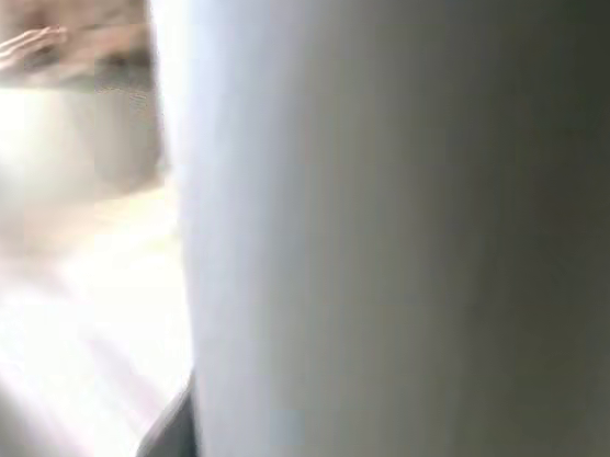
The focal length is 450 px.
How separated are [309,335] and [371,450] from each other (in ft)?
0.06

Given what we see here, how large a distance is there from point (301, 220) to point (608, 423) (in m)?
0.04

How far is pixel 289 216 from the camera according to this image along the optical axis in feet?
0.16

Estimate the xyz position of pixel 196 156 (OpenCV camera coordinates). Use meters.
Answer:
(-0.013, -0.008, 0.051)

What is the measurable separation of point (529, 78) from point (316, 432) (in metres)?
0.05

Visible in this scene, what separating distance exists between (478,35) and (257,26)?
2.1 cm

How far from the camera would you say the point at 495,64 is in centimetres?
4.1

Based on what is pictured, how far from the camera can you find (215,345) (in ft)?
0.19

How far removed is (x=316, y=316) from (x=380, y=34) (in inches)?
1.21

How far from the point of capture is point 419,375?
0.169 feet

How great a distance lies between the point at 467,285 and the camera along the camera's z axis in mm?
47

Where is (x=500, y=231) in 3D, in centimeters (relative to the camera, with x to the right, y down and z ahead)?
(2.0, 0.0, 4.5)

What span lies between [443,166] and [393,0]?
1.6cm

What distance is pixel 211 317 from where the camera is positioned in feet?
0.19

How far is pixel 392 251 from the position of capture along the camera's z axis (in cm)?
4.7

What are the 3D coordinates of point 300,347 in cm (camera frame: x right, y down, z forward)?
(-0.1, 1.4, 5.3)

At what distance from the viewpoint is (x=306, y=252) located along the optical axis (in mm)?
49

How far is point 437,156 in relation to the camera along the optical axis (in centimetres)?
4.3
